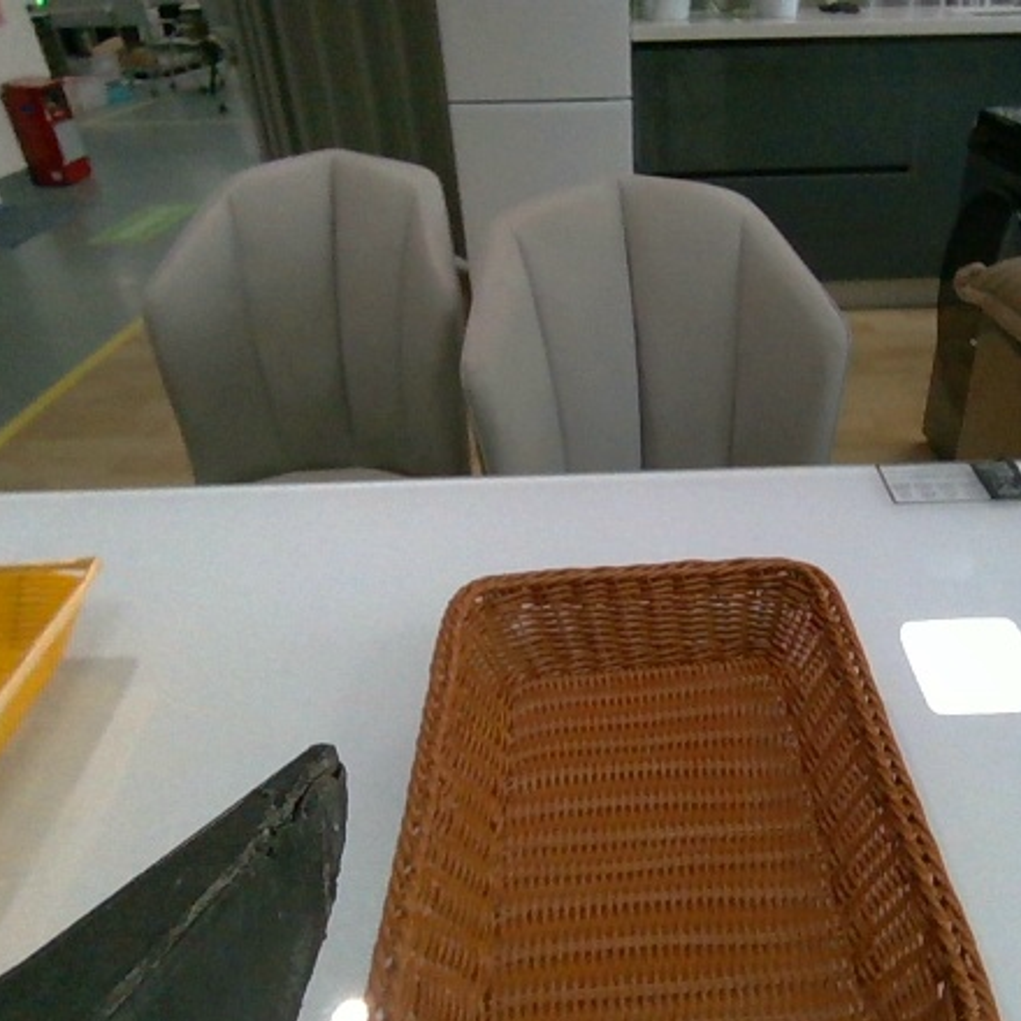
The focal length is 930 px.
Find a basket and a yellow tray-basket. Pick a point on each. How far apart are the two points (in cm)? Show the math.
Basket: pixel (669, 899), depth ≈ 46.4 cm
Yellow tray-basket: pixel (5, 616), depth ≈ 63.7 cm
Gap in the image plane ≈ 47.8 cm
Depth gap = 63.7 - 46.4 = 17.3 cm
Distance = √(gap in the image plane² + depth gap²) = √(47.8² + 17.3²) = 50.8 cm
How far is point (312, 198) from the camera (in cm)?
123.5
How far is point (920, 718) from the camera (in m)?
0.589
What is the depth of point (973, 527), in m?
0.794
